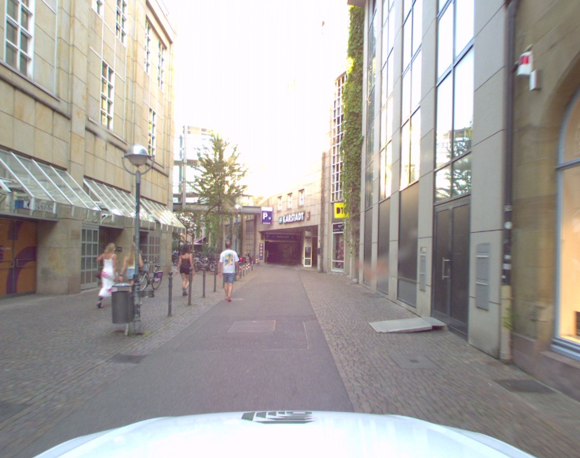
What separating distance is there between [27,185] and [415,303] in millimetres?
9729

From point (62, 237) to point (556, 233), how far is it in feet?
42.3

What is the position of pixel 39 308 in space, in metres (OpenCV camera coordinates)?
(-6.21, 1.97, 10.31)

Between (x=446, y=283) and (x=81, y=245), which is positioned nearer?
(x=446, y=283)

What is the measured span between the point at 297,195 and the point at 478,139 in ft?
88.3

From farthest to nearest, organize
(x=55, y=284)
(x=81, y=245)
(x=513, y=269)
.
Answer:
1. (x=81, y=245)
2. (x=55, y=284)
3. (x=513, y=269)

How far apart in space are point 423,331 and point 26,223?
1158 cm

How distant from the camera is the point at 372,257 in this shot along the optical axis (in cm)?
1590

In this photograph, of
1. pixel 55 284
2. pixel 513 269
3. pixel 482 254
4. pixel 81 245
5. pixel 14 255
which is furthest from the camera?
pixel 81 245

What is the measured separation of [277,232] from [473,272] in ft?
120

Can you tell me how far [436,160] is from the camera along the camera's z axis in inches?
352

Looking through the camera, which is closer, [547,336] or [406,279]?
[547,336]

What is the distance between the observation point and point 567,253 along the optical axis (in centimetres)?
546

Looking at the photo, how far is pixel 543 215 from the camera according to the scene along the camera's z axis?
5.44 meters

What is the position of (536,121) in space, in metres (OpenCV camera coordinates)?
(3.06, -1.30, 5.58)

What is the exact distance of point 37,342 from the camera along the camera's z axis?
6.78m

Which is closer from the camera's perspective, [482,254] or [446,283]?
[482,254]

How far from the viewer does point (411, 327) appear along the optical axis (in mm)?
8004

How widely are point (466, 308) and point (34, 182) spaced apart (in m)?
9.84

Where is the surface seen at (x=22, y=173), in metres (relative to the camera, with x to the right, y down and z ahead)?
(-7.06, -1.44, 11.12)

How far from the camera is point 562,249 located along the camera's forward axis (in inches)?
216

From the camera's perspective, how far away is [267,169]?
135ft

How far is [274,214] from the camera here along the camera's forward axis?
38667 mm
